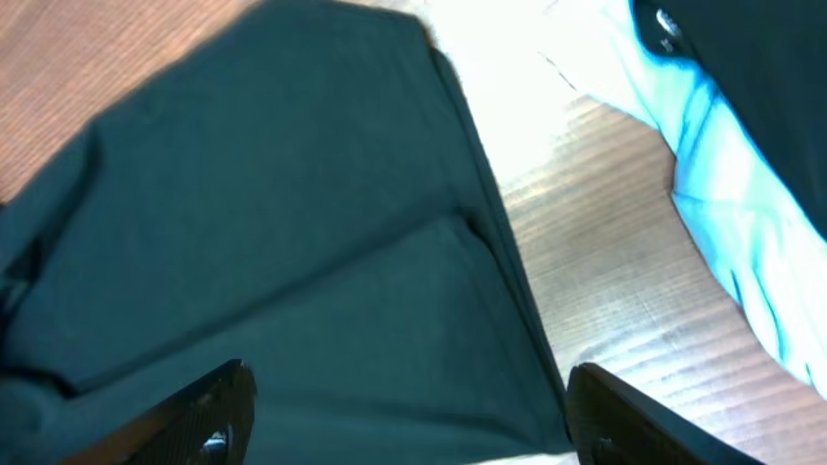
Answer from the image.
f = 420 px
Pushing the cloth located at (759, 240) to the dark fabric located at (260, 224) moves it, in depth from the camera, farther
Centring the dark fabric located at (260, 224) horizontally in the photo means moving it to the right.
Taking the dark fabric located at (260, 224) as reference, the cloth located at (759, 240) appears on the right side in the photo.
